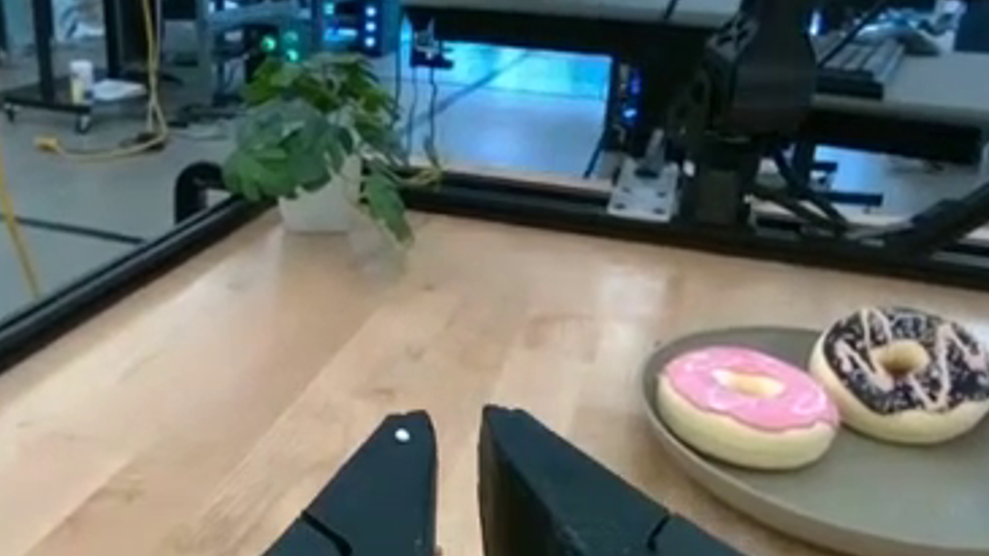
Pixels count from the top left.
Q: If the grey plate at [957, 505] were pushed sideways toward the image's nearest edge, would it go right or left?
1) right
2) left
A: 1
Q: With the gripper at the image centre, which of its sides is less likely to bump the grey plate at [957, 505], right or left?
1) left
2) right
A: 1
